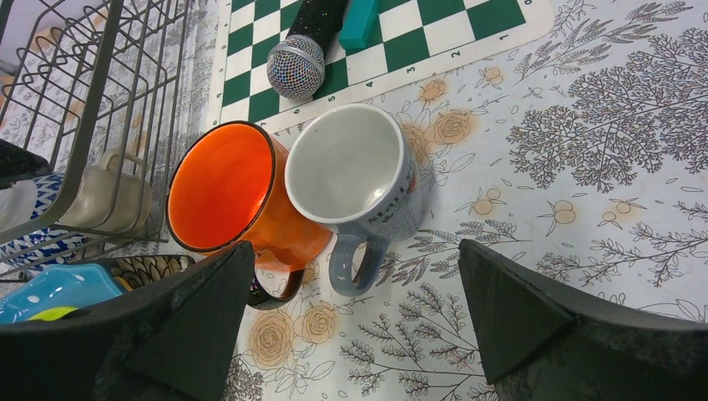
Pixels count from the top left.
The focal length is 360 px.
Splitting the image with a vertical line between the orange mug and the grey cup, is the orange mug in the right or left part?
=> left
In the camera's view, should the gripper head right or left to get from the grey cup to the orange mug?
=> left
